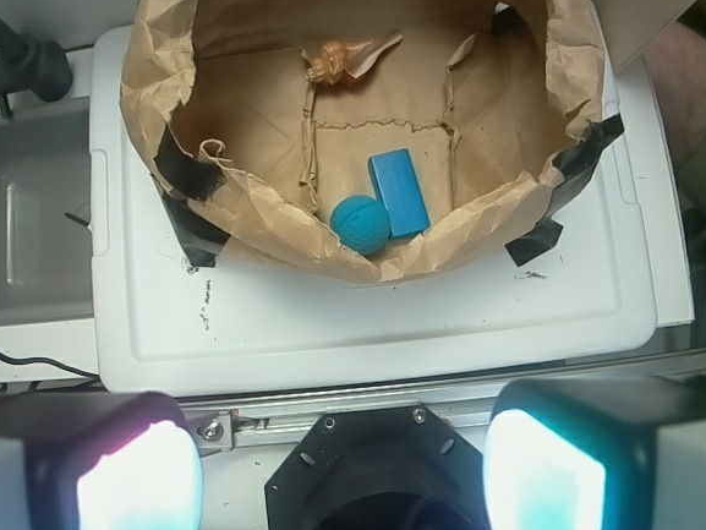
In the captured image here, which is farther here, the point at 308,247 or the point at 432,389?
the point at 432,389

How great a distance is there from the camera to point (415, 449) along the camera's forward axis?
0.258 meters

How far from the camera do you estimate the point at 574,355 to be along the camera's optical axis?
29.1 cm

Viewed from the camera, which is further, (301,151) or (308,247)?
(301,151)

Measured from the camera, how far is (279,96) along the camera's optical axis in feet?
0.996

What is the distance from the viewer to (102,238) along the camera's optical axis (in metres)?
0.288

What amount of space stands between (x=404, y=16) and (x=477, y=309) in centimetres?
22.9

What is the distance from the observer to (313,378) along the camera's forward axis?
0.282m

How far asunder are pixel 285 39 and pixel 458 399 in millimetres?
298

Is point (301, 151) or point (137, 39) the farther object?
point (301, 151)

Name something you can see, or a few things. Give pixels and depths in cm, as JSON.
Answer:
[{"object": "shell", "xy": [344, 59], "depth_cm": 28.5}, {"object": "metal rail", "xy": [444, 398], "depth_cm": 28.4}]

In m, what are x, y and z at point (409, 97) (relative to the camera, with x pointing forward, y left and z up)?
(0.311, -0.043, 0.128)

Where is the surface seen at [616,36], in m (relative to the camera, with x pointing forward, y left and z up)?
(0.305, -0.205, 0.178)

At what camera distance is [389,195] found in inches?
11.35

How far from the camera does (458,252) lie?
178 mm

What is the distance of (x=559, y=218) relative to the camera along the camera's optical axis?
304mm

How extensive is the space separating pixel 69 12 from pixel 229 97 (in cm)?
15.1
